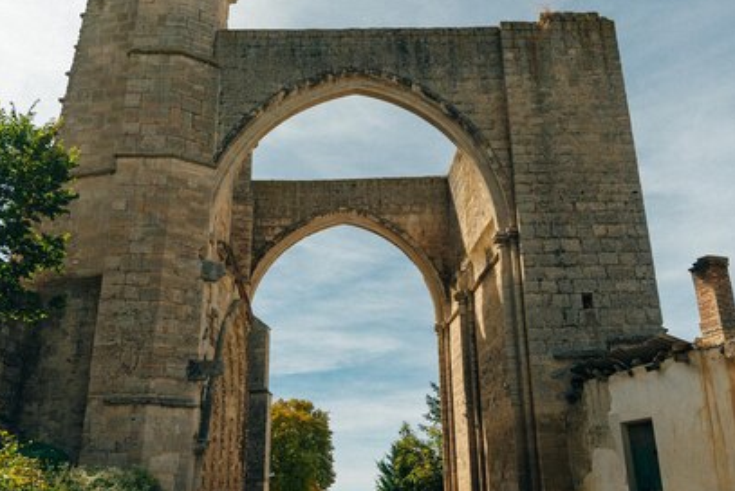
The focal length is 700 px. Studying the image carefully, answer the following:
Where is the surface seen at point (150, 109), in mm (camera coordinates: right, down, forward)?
(-3419, -2163, 11027)

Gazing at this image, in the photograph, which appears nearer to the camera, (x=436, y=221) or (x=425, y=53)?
(x=425, y=53)

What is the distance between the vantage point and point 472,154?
1143 cm

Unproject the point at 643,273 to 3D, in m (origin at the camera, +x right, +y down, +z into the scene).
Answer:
(4.21, 0.42, 10.50)

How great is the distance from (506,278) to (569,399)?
6.83 feet

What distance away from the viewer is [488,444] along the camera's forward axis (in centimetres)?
1276

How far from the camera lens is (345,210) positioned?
56.8 feet

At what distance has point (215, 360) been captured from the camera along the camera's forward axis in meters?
11.1

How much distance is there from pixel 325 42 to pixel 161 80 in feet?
9.33

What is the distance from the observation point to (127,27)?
12168 mm

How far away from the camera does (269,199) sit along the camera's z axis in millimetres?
17606

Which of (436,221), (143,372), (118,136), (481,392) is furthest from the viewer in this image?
(436,221)

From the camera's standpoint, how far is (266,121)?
11561 millimetres

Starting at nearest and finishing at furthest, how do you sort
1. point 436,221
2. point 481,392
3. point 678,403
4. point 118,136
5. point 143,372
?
1. point 678,403
2. point 143,372
3. point 118,136
4. point 481,392
5. point 436,221

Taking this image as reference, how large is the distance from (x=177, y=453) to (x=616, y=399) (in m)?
5.76

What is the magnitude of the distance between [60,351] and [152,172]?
2903 millimetres

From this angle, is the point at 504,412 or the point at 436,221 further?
the point at 436,221

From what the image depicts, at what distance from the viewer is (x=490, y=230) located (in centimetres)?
1237

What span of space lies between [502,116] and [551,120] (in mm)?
800

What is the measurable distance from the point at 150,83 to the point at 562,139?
6.73m

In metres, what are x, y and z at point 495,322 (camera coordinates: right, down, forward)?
(2.22, 1.32, 12.02)

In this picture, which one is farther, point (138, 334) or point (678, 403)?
point (138, 334)

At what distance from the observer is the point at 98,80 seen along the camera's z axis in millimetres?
11918
